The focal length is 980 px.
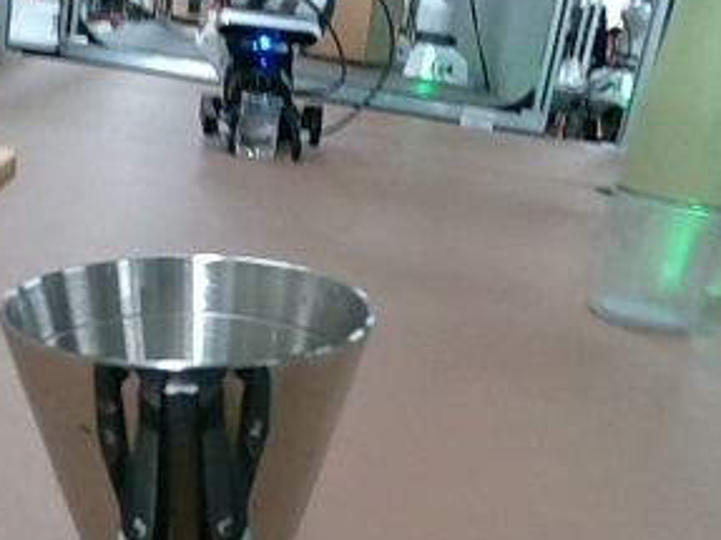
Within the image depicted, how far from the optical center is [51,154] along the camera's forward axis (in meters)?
0.86

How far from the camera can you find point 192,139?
3.570ft

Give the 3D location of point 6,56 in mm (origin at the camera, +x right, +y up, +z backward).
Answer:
(-626, 378, -1672)

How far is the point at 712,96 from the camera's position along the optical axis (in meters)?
0.60

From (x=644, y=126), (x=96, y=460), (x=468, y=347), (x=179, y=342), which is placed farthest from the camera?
(x=644, y=126)

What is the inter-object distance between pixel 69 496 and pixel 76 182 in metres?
0.69

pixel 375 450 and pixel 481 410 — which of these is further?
pixel 481 410

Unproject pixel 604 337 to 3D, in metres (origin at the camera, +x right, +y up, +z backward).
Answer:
(0.145, -0.041, -0.605)

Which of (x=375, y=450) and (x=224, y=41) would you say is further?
(x=224, y=41)

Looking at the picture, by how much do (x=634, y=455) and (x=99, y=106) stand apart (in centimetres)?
97.7

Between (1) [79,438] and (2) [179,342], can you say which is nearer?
(1) [79,438]

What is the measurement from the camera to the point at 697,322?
659mm

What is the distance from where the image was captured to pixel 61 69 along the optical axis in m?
1.65

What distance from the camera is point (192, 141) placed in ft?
3.50

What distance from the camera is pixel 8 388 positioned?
0.37 m

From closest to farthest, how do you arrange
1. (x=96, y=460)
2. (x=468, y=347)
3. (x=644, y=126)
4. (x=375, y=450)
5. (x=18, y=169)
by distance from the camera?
(x=96, y=460)
(x=375, y=450)
(x=468, y=347)
(x=644, y=126)
(x=18, y=169)

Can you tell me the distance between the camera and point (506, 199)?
1070 millimetres

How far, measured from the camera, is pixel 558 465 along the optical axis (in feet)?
1.33

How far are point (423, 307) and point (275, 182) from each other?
0.36 m

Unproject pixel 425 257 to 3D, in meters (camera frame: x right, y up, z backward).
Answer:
(0.047, 0.009, -0.730)

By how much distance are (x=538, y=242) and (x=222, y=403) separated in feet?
2.55
